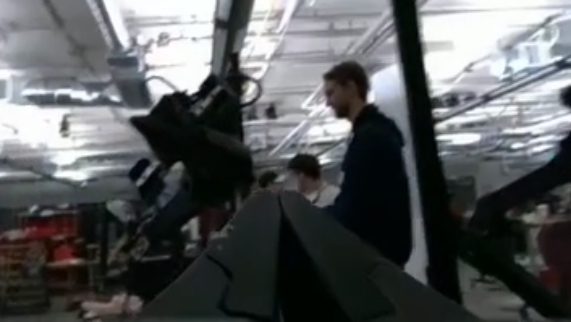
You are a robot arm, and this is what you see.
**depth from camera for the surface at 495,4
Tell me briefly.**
I'd estimate 4.43 m.

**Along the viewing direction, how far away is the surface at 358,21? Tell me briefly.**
Somewhere near 4.61 m.

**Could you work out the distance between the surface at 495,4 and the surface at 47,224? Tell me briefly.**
~5.06 m

